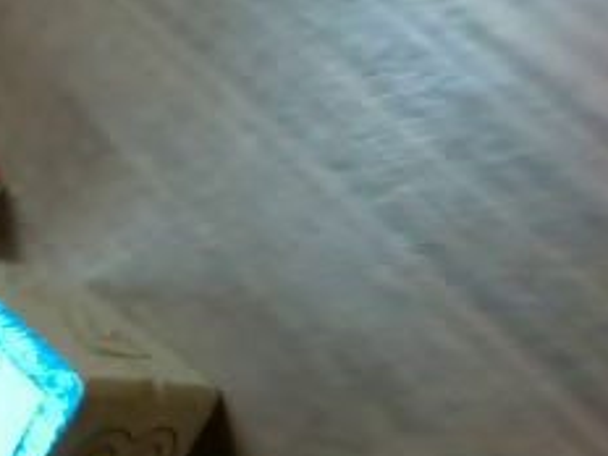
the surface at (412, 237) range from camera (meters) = 0.107
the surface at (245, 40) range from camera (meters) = 0.121
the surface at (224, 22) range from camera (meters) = 0.123
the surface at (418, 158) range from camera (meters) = 0.109
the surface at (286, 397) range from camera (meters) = 0.110
